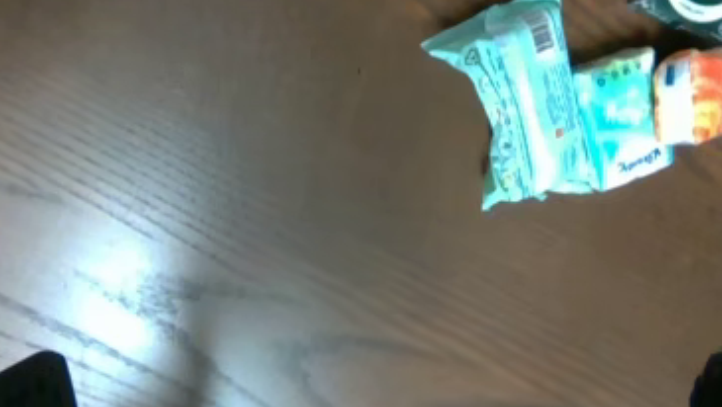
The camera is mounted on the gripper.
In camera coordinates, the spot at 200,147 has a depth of 361 mm.
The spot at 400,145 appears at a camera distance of 380 mm.
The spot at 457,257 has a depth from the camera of 404 mm.
